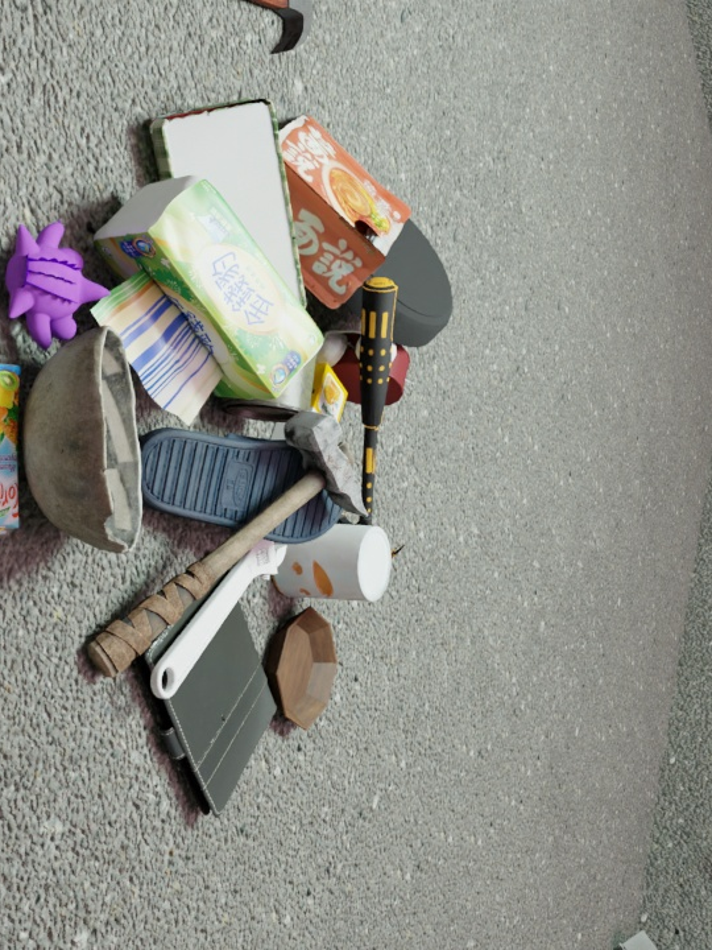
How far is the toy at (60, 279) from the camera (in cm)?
94.2
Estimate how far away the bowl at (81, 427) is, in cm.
94.1
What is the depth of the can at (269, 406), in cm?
119.2
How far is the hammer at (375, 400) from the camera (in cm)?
128.7
